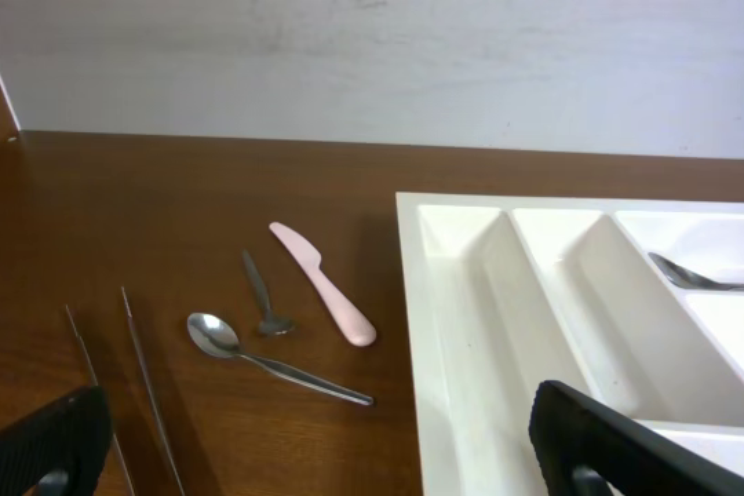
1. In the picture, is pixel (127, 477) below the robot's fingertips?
yes
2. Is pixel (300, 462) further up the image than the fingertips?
no
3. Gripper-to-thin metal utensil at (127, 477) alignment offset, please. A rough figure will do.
left: 4 inches / down: 6 inches
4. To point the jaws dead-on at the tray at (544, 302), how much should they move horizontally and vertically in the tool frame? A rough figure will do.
right: 6 inches / down: 3 inches
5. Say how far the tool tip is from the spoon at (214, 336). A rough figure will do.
about 10 inches
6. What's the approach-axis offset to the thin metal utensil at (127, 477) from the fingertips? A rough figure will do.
about 4 inches
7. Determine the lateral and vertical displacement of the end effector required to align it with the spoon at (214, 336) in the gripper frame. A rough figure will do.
left: 3 inches / down: 5 inches
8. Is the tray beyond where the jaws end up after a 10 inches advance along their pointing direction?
no
